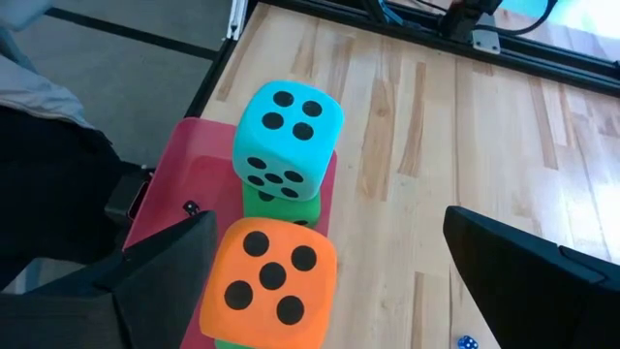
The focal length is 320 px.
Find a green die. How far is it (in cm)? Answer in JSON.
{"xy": [279, 206], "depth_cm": 30.5}
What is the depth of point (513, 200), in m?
0.442
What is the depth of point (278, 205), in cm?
30.5
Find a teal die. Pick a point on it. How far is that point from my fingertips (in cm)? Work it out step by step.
Where the fingertips would meet: pixel (338, 227), depth ≈ 10.9 cm
Teal die: pixel (289, 135), depth ≈ 24.9 cm
Forward = object depth - fingertip depth = 24.9 - 10.9 = 14.0 cm
Right of the fingertips ≈ -2.5 cm
Down from the fingertips ≈ -4.9 cm
Total distance = √(forward² + right² + down²) = √(14.0² + (-2.5)² + (-4.9)²) = 15.0 cm
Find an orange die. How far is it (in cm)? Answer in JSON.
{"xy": [271, 281], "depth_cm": 19.6}
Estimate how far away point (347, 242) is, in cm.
38.2
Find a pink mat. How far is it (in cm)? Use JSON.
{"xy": [184, 184], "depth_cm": 38.1}
